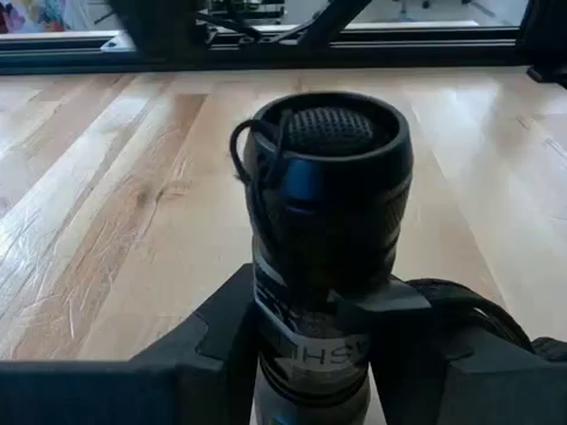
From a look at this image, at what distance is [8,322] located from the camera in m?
0.17

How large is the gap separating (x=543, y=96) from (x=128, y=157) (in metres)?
0.32

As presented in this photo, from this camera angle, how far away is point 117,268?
0.622 feet

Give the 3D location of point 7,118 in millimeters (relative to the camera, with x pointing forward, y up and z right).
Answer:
(318, 80, -236)

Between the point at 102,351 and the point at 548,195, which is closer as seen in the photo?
the point at 102,351

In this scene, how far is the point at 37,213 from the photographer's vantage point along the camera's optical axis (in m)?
0.22

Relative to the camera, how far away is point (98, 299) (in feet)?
0.58

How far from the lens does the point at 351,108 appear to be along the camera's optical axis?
7.5 centimetres

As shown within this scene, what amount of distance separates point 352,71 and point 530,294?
260 millimetres

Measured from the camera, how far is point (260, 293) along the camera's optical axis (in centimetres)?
7.8

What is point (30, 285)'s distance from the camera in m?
0.18

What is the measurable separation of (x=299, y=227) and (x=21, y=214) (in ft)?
0.74

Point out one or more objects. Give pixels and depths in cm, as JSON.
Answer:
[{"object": "black flashlight", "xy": [327, 201], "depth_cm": 6.2}]

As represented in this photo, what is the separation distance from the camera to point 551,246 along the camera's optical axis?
0.19 meters

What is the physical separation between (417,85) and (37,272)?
312mm

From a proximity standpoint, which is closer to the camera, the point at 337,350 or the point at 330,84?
the point at 337,350

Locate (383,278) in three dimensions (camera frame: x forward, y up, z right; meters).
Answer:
(0.076, -0.013, 0.020)

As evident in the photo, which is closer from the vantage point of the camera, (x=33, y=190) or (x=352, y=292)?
(x=352, y=292)
